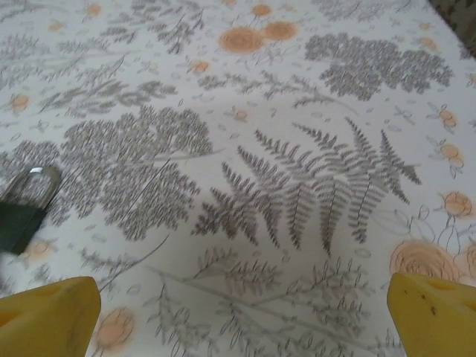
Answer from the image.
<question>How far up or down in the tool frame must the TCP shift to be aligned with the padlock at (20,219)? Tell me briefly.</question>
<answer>Move 2.3 centimetres down.</answer>
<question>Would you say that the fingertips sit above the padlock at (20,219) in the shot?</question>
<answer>No.</answer>
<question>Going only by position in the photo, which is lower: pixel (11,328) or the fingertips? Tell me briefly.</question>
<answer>Pixel (11,328) is lower in the photo.</answer>
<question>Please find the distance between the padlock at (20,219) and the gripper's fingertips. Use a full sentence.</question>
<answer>The gap from the gripper tips to the padlock at (20,219) is around 15.3 centimetres.</answer>
